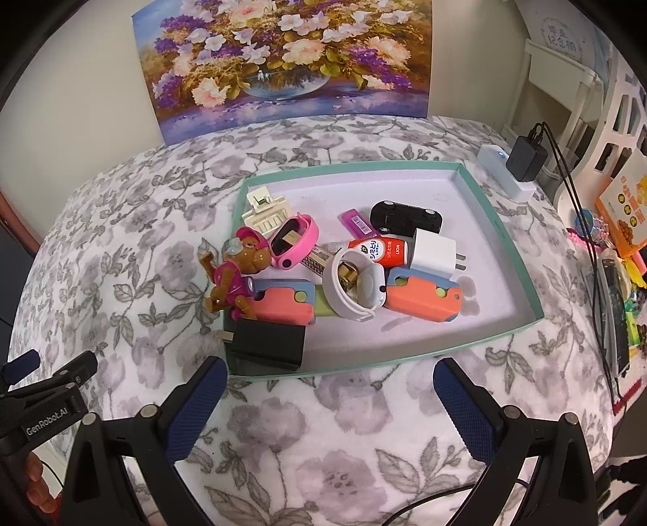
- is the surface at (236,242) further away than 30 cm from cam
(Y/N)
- N.
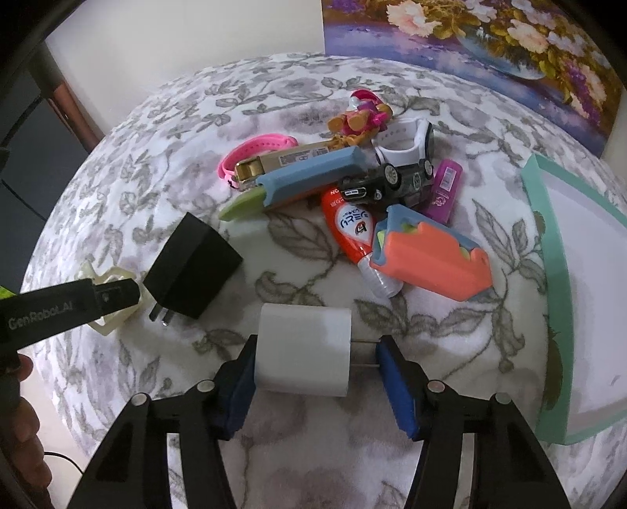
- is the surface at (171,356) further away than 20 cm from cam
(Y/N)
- N.
